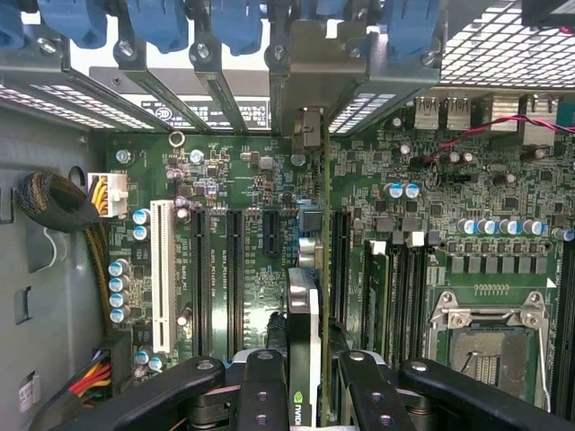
Prompt: the point at <83, 108> further than 0.085 m from cam
Response: Yes.

Prompt: Okay, the point at <109, 291> versus the point at <552, 74>: which one's closer to the camera?
Response: The point at <552, 74>.

Prompt: Distance of the point at <39, 361> from the lens, in meters?
Response: ~0.159 m.

Prompt: What's the z-distance of the point at <535, 38> from the camera, in meters?
Response: ~0.115 m.

Prompt: Depth estimate for the point at <340, 196>, please. [meters]
Response: ~0.209 m.

Prompt: Let me know the depth of the point at <78, 33>. [meters]
Response: ~0.084 m.

